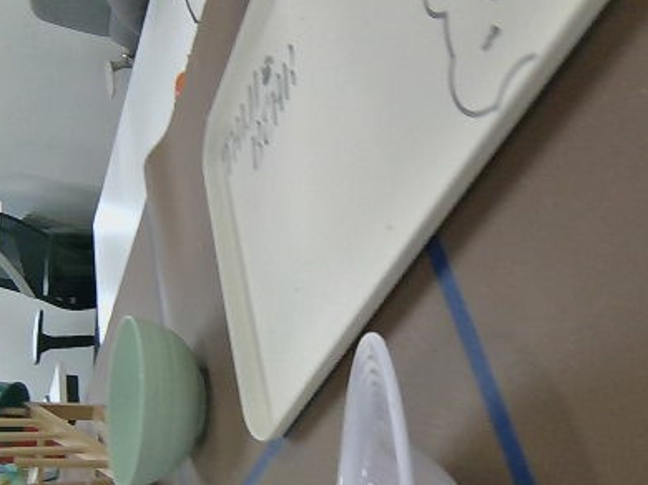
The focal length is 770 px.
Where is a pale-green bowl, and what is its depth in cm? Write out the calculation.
Location: (155, 407)
Edge pixels: (156, 323), (156, 480)
Span in the image = 480 - 323 = 157 px
True span ≈ 11.9 cm
Distance from the camera = focal length · true span / span in the image = 770 · 11.9 / 157 = 58.4 cm
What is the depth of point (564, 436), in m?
0.249
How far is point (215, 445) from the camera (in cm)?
56.7
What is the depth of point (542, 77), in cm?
25.7
